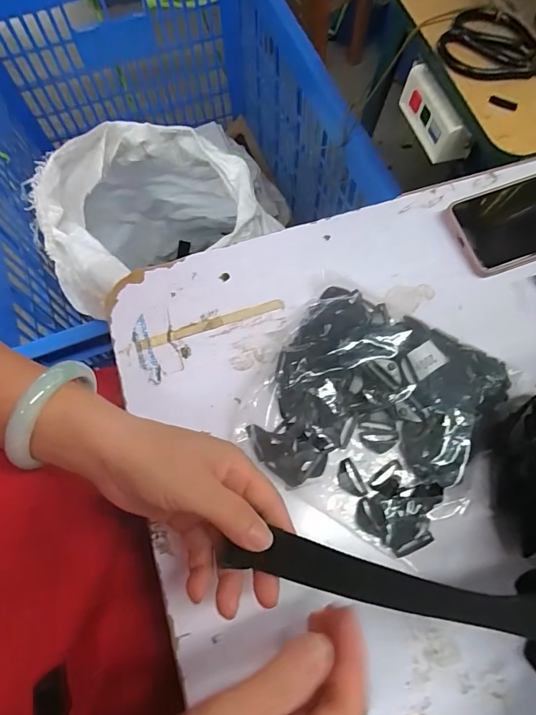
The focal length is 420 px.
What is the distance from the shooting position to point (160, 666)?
336mm

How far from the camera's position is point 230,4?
0.944 m

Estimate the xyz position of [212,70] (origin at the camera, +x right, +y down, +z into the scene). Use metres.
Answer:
(-0.147, -0.755, 1.107)

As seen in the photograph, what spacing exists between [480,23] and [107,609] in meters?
0.716

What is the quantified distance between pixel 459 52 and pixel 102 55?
0.837m

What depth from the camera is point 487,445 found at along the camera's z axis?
33.0 centimetres

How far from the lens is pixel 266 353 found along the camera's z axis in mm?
360

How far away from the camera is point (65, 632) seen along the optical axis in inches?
10.95

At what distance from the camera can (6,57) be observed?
34.60 inches

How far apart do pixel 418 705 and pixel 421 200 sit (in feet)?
1.345

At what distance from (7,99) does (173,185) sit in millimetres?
519

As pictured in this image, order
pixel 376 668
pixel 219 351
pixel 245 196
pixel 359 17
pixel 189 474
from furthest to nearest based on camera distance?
pixel 359 17
pixel 245 196
pixel 219 351
pixel 376 668
pixel 189 474

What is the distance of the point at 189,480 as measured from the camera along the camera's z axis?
23.6cm

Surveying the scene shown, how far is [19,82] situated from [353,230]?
944mm

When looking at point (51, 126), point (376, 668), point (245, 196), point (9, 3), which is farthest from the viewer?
point (51, 126)

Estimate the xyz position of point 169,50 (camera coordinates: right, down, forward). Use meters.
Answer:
(-0.233, -0.724, 0.994)

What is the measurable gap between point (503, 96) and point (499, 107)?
0.015m

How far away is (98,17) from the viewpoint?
2.896 ft

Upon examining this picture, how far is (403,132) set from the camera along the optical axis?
130.2cm

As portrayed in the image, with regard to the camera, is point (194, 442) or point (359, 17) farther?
point (359, 17)

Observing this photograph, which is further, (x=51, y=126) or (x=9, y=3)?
(x=51, y=126)

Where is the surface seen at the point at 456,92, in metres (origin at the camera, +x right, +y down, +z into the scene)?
(0.210, -0.296, 0.470)

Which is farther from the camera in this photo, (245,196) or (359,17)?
(359,17)
